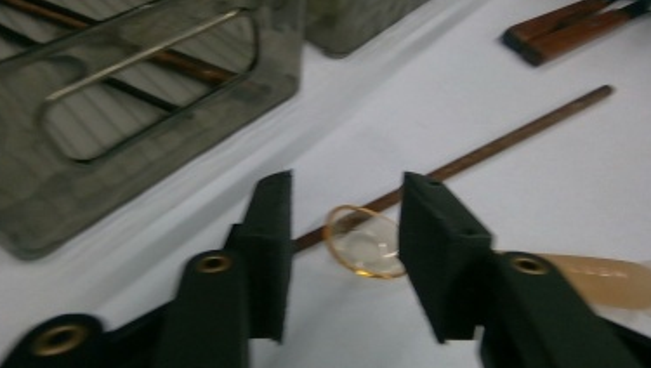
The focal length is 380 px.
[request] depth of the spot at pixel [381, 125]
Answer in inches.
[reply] Maybe 8 in.
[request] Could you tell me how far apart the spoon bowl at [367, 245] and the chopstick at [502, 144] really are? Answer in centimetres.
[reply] They're about 9 cm apart.
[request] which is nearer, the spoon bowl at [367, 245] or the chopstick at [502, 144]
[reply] The spoon bowl is closer to the camera.
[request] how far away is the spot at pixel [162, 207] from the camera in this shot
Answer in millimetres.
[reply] Close to 161 mm.
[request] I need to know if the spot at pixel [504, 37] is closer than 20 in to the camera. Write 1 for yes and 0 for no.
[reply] 1
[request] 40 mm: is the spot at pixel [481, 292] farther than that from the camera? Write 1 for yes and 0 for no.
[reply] 1
